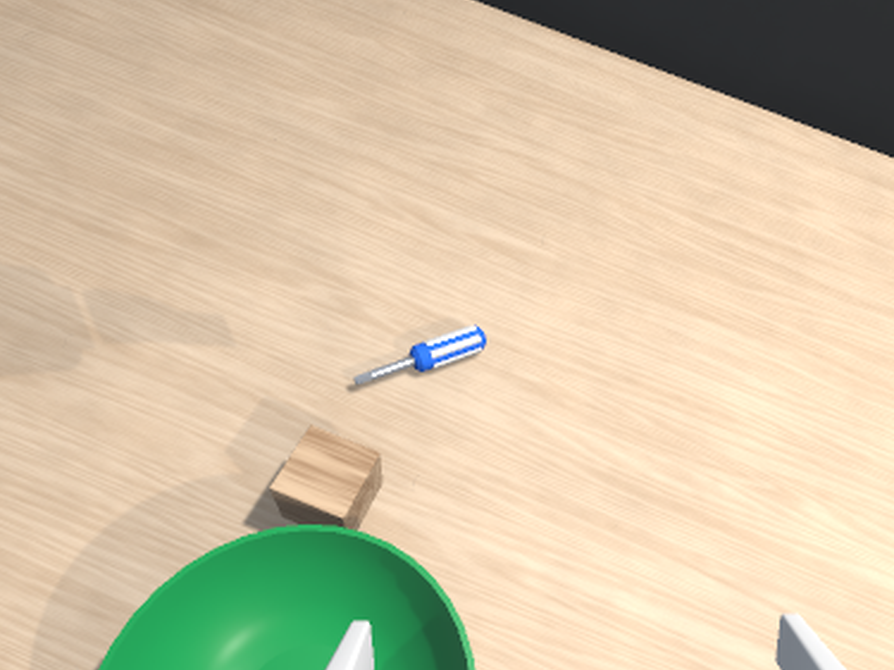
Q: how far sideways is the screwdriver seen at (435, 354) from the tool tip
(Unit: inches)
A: Left: 2.6 in.
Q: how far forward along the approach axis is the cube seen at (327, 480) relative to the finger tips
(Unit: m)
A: About 0.178 m.
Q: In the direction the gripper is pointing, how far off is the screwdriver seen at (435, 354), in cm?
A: About 27.2 cm.
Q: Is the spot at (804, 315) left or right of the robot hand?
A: Right.
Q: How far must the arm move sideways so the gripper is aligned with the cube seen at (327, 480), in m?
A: Left: 0.109 m.
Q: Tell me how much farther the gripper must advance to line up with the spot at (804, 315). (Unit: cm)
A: About 37.6 cm.
